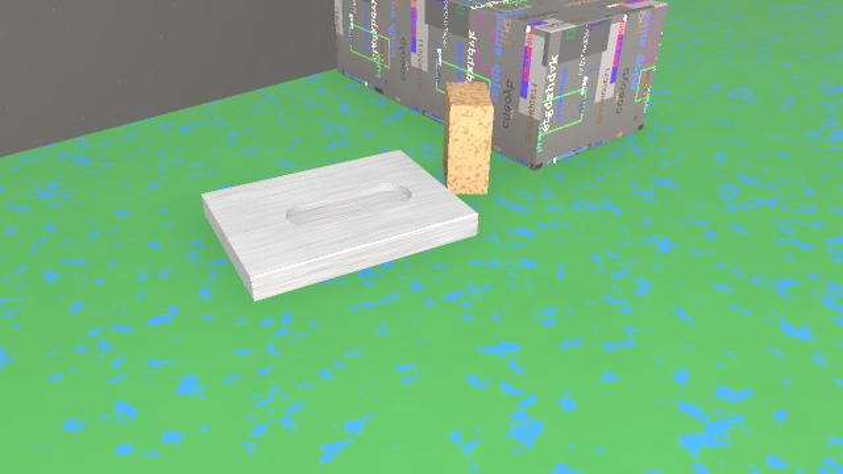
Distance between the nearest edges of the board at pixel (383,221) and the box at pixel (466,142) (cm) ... 0.8
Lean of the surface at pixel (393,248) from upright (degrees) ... 0
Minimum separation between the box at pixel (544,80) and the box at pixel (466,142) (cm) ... 2.2
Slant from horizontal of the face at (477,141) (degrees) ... 90
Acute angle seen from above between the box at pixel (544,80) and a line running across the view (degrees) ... 52
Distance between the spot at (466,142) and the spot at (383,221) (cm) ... 7.4
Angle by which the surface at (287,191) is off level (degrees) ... 0
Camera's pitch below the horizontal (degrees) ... 33
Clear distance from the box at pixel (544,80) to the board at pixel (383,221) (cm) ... 6.6
